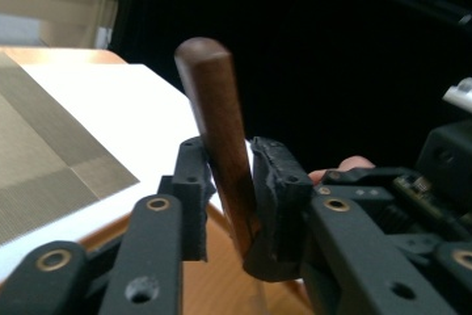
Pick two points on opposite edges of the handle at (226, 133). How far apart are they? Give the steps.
True size ≈ 7.7 cm
Edges: (196, 38), (257, 229)
Size in the image = √((257 - 196)² + (229 - 38)²) = 201 px
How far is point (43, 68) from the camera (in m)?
0.414
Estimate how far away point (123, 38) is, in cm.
145.9
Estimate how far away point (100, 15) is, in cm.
175.1
